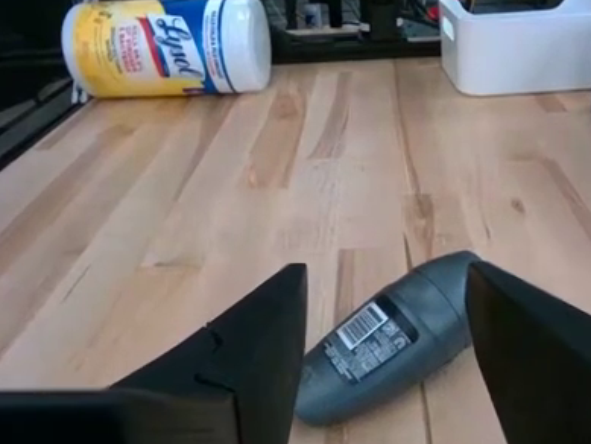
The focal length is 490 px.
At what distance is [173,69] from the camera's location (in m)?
0.549

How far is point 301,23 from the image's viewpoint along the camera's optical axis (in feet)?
2.326

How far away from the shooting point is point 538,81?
0.497 m

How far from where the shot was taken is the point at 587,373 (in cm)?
6.1

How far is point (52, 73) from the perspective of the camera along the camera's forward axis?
0.735 metres

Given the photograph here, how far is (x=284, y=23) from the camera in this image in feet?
2.223

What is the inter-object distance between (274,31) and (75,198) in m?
0.360

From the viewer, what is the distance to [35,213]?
408 mm

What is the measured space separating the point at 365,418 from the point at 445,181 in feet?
0.708

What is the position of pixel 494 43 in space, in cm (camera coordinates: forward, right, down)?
(47.9, 20.3, -18.2)

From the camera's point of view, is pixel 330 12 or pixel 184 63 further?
pixel 330 12

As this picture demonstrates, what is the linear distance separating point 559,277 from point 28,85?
756 mm

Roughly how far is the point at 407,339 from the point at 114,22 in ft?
1.603

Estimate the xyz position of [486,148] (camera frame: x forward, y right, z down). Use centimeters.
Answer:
(41.7, 16.8, -6.5)

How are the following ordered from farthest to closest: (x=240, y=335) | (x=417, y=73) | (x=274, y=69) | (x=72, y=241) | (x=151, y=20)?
(x=274, y=69) → (x=417, y=73) → (x=151, y=20) → (x=72, y=241) → (x=240, y=335)

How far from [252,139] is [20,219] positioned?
203 mm

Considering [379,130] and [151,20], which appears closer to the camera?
[379,130]

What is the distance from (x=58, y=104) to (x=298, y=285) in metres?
0.612

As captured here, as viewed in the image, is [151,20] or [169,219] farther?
[151,20]

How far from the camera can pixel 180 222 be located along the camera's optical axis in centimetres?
37.4

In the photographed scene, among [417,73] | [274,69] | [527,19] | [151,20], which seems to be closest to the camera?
[527,19]

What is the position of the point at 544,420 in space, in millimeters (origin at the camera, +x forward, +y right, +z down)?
(72, 38, 30)

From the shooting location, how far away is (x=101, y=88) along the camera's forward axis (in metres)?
0.586
